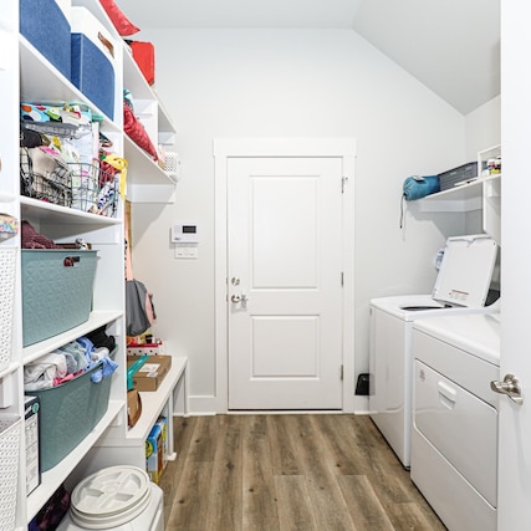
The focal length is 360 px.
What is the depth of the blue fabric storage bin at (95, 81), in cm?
122.9
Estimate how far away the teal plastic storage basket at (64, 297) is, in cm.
103.4
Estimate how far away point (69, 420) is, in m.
1.096
